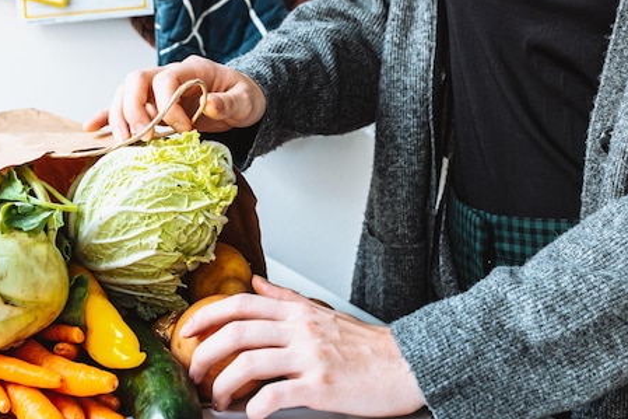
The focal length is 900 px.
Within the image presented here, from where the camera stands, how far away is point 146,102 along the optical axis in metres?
0.96

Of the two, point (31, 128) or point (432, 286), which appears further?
point (432, 286)

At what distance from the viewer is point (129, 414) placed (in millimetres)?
779

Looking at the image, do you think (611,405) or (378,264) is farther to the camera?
(378,264)

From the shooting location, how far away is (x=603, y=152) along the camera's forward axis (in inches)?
37.3

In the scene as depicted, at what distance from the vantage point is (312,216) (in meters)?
1.73

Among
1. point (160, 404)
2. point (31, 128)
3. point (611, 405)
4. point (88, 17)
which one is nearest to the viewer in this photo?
point (160, 404)

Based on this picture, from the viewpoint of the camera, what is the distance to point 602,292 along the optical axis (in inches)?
30.0

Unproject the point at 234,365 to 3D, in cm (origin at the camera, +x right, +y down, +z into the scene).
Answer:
(-7, 13, 77)

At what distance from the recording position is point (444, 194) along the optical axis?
1.22 metres

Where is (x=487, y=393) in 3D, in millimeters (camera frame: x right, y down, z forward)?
(149, 158, 772)

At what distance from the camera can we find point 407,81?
120cm

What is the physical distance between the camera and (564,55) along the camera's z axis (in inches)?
40.1

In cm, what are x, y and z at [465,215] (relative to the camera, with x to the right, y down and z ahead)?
(20, 1, 117)

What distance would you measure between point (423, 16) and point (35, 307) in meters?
0.67

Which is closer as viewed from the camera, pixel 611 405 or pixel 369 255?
pixel 611 405

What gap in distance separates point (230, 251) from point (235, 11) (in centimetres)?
73

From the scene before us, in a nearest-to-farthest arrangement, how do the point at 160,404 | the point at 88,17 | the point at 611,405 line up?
1. the point at 160,404
2. the point at 611,405
3. the point at 88,17

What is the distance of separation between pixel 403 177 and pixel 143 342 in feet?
1.72

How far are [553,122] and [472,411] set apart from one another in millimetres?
421

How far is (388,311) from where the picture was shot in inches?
50.8

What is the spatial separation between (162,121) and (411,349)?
36 centimetres

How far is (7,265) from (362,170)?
3.25 ft
